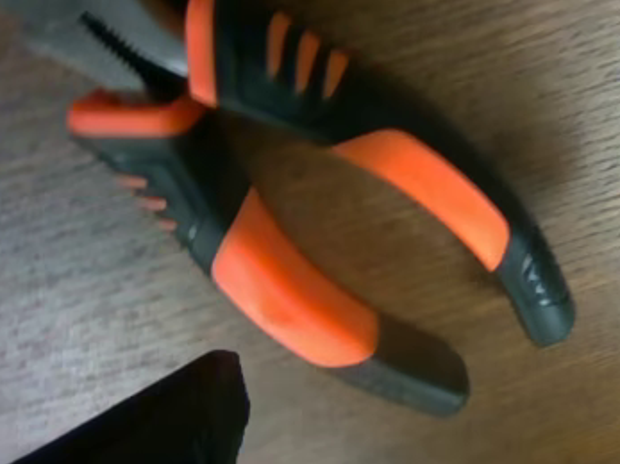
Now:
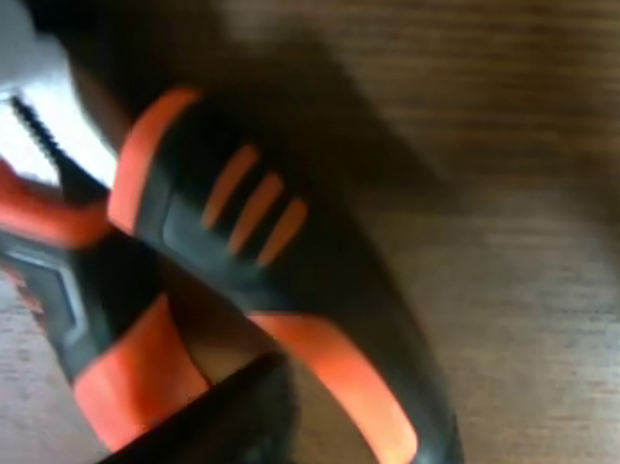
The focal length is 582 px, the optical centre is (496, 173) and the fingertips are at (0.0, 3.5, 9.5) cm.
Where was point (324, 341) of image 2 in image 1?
[399, 151]
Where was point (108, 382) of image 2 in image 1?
[238, 262]
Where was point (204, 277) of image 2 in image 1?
[286, 124]
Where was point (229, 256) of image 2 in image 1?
[299, 98]
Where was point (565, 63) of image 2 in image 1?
out of view
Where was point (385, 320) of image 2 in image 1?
[444, 130]
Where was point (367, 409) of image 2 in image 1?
[456, 206]
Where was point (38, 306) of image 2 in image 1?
[160, 201]
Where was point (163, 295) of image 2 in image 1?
[251, 189]
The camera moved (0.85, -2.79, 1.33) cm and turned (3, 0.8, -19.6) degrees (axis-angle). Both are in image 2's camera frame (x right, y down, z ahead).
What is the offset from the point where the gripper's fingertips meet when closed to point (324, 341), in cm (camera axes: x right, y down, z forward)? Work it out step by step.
In image 1: (399, 151)
Lens distortion: small
With the camera's turn undone = (399, 151) rotated by (-3, -0.8, 19.6) degrees = (399, 148)
Disparity in y = 148 - 341 = -193 px
Pixels from centre = 148 - 173 = -25 px
Depth = (focal length × move down - pixels from centre × move ahead) / disparity = (582 × (-2.79) - (-25) × 1.33) / (-193) = (-1623.78 - (-33.25)) / (-193) = -1590.53 / (-193) = 8.2 cm
Right of the camera = (x - centre x) × depth / focal length = (324 - 496) × 8.2 / 582 = -2.4 cm
Down from the camera = (y - centre y) × depth / focal length = (341 - 173) × 8.2 / 582 = 2.4 cm
Offset = (right, down, depth) - fingertips = (-2.4, 2.4, 8.2) - (0.0, 3.5, 9.5) = (-2.4, -1.1, -1.3) cm
Between the fingers? maybe
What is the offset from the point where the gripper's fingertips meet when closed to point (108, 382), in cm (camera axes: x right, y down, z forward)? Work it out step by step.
In image 1: (238, 262)
Lens distortion: small
With the camera's turn undone = (238, 262) rotated by (-3, -0.8, 19.6) degrees = (207, 199)
Disparity in y = 199 - 382 = -183 px
Pixels from centre = 199 - 173 = 26 px
Depth = (focal length × move down - pixels from centre × move ahead) / disparity = (582 × (-2.79) - 26 × 1.33) / (-183) = (-1623.78 - 34.58) / (-183) = -1658.36 / (-183) = 9.1 cm
Right of the camera = (x - centre x) × depth / focal length = (108 - 496) × 9.1 / 582 = -6.1 cm
Down from the camera = (y - centre y) × depth / focal length = (382 - 173) × 9.1 / 582 = 3.3 cm
Offset = (right, down, depth) - fingertips = (-6.1, 3.3, 9.1) - (0.0, 3.5, 9.5) = (-6.1, -0.2, -0.4) cm
Between the fingers? no
